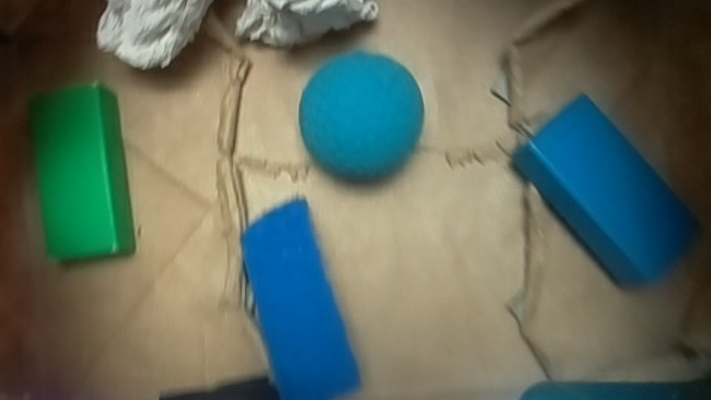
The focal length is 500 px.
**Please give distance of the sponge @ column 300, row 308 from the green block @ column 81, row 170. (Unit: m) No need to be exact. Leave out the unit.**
0.10

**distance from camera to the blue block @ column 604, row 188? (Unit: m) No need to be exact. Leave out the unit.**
0.16

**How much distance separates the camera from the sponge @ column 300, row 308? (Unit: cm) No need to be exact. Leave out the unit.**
16

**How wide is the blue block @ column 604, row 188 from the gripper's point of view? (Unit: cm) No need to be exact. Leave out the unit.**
3

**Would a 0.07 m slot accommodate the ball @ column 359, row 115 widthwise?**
Yes.

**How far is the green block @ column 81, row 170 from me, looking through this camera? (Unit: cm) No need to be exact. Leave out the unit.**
18

